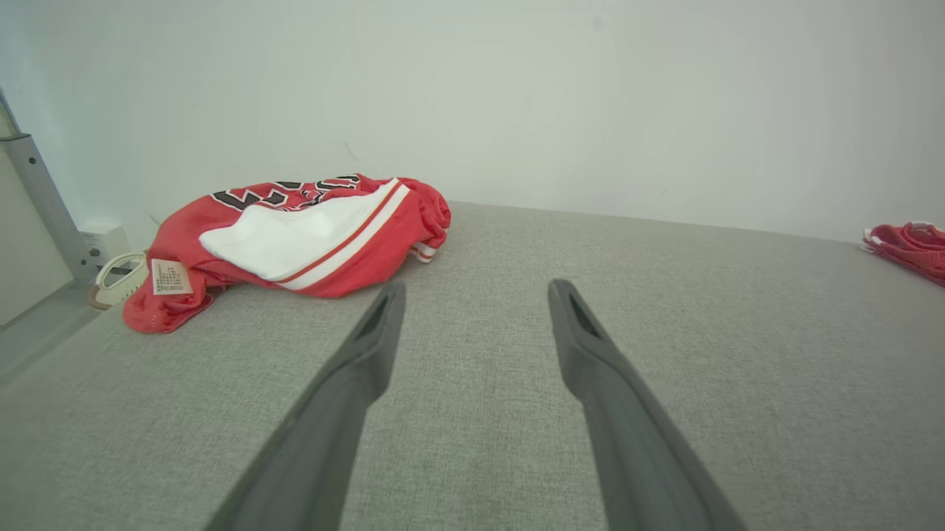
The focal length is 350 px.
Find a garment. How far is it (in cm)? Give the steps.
Position in the image: (313, 238)
Edges: (150, 270), (448, 209)
Size in the image = √((448 − 150)² + (270 − 209)²) = 304 px
Physical size ≈ 23.3 cm
Distance from the camera = focal length × physical size / size in the image = 350 × 23.3 / 304 = 26.8 cm
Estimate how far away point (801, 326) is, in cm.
26.9
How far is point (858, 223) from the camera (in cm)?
60.3
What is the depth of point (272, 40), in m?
0.550
